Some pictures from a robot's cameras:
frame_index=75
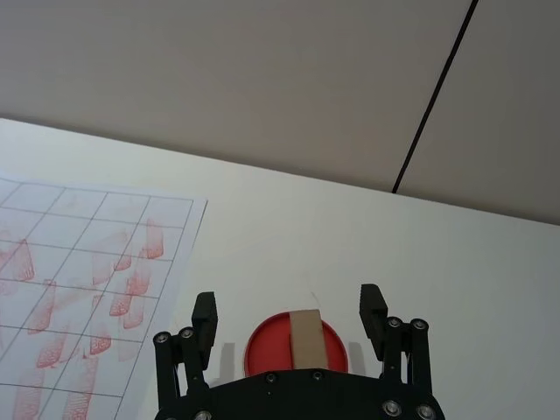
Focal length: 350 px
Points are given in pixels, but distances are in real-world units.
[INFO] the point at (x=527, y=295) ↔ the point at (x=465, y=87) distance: 19.3cm
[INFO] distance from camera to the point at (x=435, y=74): 30.2cm
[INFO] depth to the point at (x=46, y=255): 26.5cm
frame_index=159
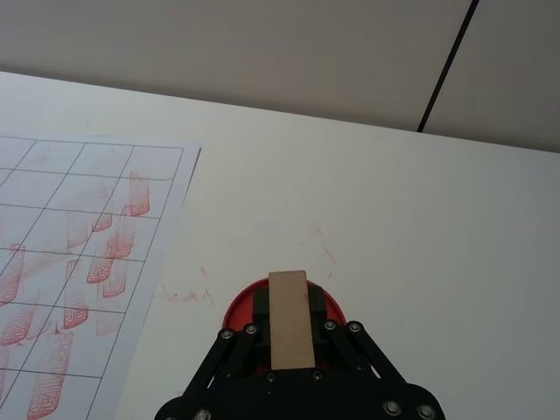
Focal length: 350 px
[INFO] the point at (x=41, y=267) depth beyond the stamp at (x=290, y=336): 6.8cm
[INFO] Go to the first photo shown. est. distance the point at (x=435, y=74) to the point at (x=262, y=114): 16.3cm
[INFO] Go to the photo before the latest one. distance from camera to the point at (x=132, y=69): 33.3cm
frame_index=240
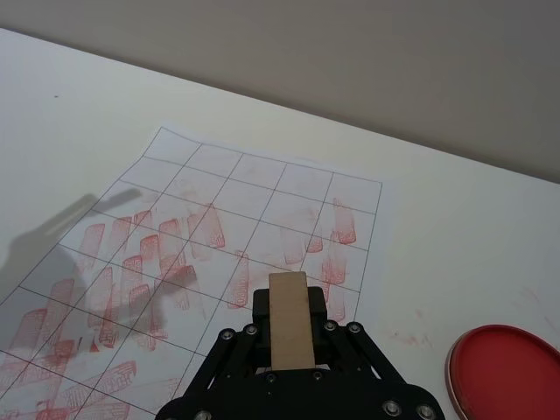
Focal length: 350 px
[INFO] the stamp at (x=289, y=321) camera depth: 14.5cm
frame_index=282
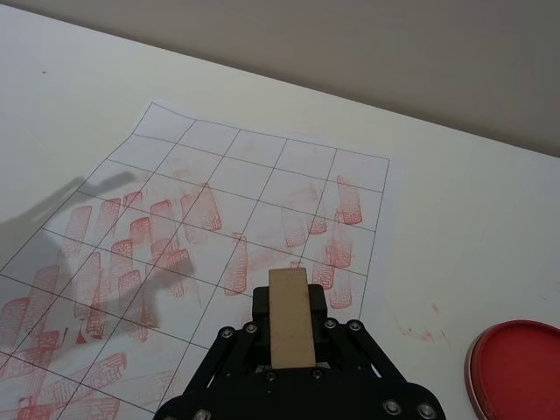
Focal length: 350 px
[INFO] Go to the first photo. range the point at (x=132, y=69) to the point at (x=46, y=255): 18.9cm
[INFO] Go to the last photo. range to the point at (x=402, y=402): 10.0cm
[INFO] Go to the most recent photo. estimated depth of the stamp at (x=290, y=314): 14.7cm
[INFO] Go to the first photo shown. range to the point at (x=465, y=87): 30.5cm
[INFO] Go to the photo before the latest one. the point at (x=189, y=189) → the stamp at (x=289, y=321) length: 15.5cm
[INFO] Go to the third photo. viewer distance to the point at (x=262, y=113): 33.3cm
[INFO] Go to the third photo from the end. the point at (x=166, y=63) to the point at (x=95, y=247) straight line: 18.1cm
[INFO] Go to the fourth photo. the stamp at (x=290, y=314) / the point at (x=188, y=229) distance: 9.5cm
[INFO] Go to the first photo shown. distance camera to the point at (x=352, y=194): 35.6cm
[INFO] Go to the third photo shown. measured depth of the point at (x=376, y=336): 20.5cm
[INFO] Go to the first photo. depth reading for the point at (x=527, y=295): 30.1cm
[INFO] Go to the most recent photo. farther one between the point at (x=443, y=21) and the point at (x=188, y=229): the point at (x=443, y=21)
